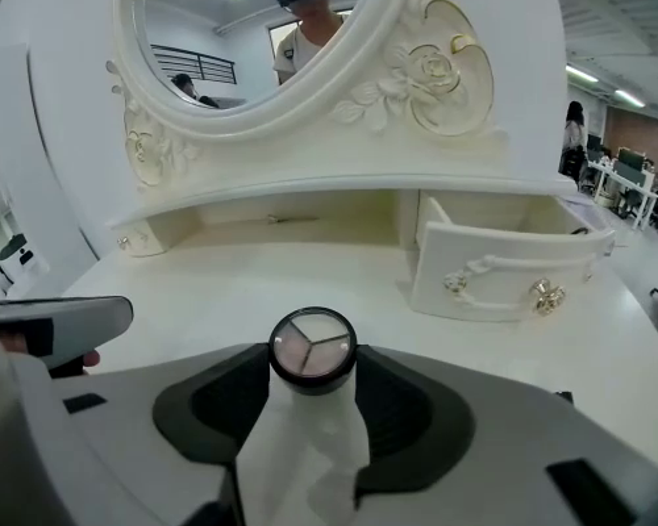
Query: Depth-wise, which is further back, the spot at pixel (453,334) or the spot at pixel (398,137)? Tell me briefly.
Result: Probably the spot at pixel (398,137).
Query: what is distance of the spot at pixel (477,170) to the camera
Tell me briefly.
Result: Somewhere near 5 in.
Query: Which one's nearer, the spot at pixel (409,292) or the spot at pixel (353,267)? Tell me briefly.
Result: Looks like the spot at pixel (409,292).
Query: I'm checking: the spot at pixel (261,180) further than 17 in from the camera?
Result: No.
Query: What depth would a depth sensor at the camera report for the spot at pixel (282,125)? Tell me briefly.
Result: Somewhere near 9 in.
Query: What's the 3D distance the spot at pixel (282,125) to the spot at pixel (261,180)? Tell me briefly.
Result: About 4 in.
